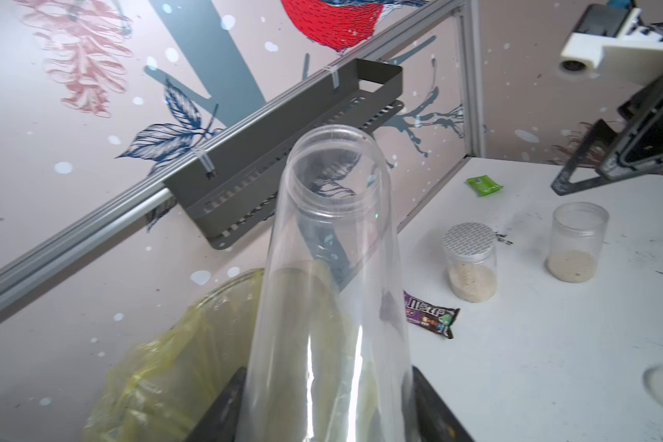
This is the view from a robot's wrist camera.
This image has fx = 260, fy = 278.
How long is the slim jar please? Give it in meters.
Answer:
0.134m.
